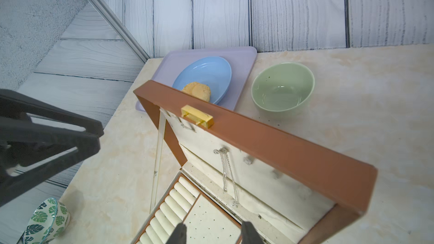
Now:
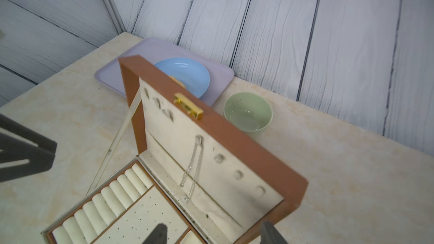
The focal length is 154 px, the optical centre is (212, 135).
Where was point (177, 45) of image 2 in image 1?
[192, 48]
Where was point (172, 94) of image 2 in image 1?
[180, 109]
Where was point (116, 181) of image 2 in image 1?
[169, 196]
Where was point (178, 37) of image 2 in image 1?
[191, 40]
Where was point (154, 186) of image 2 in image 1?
[200, 195]
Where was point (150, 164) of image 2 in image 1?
[193, 174]
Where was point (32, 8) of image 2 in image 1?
[84, 74]
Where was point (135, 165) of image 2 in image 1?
[181, 178]
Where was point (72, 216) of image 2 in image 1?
[145, 232]
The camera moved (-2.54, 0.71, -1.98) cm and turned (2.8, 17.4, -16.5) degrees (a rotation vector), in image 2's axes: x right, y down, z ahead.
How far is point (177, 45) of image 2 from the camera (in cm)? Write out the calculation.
In image 1: (192, 48)
Lens distortion: small, but non-square pixels can throw off triangulation
Estimated depth ~ 54.5 cm
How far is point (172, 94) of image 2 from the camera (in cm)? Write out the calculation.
In image 1: (180, 109)
Lens distortion: small
Corrected for the turn = (180, 109) rotated by (-2.8, -17.4, 16.5) degrees = (136, 98)
Shift in x = 136 - 172 = -36 px
Pixels from centre = 136 - 212 = -76 px
Depth = (focal length * move right - pixels from centre * move ahead) / shift = (154 * (-2.54) - (-76) * (-1.98)) / (-36) = (-391.16 - 150.48) / (-36) = -541.64 / (-36) = 15.0 cm
